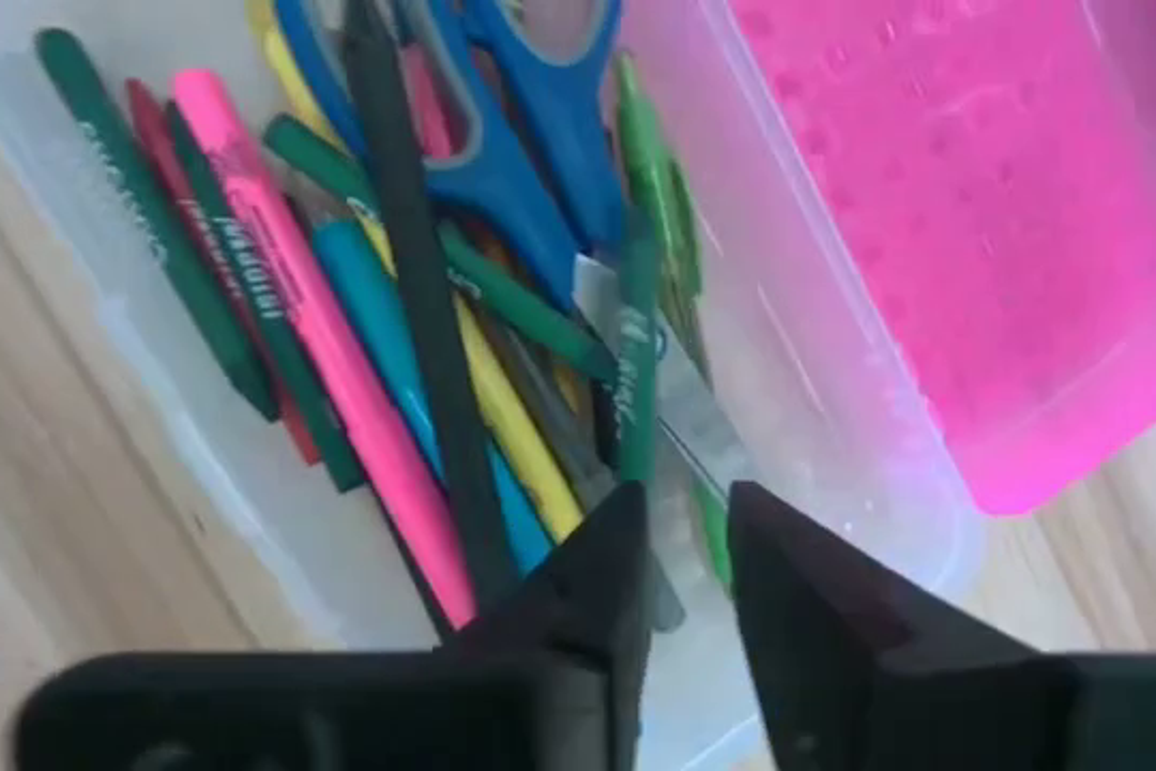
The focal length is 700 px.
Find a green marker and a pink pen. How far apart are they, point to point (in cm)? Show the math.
Green marker: pixel (294, 367), depth ≈ 13.9 cm
Pink pen: pixel (399, 474), depth ≈ 14.2 cm
Gap across the image ≈ 3.0 cm
Depth gap = 14.2 - 13.9 = 0.3 cm
Straight-line distance = √(gap across the image² + depth gap²) = √(3.0² + 0.3²) = 3.0 cm
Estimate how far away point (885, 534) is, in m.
0.180
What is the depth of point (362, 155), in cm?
13.5
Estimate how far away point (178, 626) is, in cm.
15.4
